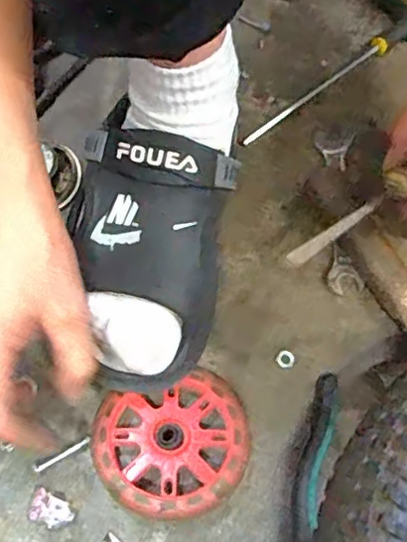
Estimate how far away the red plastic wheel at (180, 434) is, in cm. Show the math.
Edge pixels: (89, 443), (250, 443)
Actual size ≈ 10.8 cm
Apparent size = 250 - 89 = 161 px
Focal length ≈ 590 px
Depth = focal length * actual size / apparent size = 590 * 10.8 / 161 = 39.6 cm
